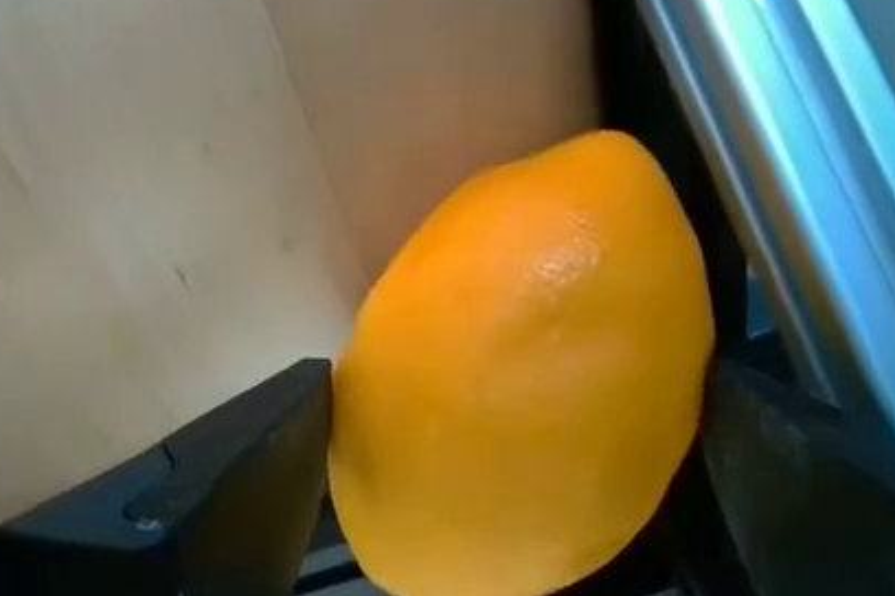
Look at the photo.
The gripper should point straight at the aluminium frame rail located at (819, 191). How far must it move in each in-plane direction?
Go 0.039m right and 0.034m up.

How far are the pincers' tips from the orange-yellow lemon located at (523, 399)?
About 0.016m.

